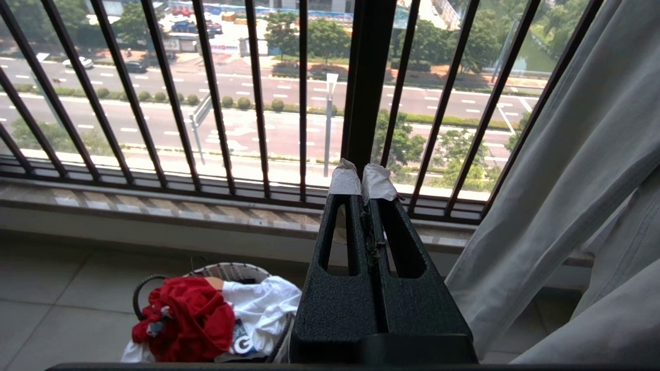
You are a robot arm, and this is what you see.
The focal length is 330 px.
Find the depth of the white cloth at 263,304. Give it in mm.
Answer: 838
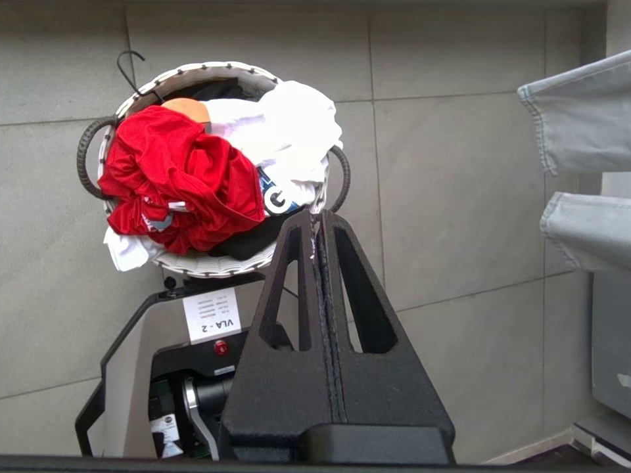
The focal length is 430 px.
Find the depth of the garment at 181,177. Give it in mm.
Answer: 580
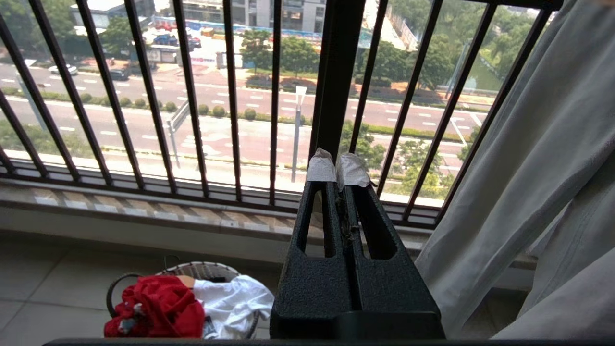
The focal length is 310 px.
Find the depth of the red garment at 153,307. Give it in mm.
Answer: 738
